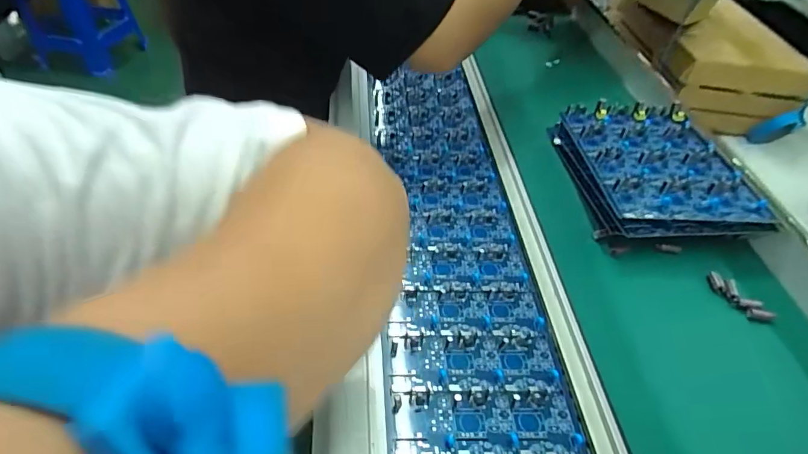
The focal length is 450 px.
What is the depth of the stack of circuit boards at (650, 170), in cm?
47.0
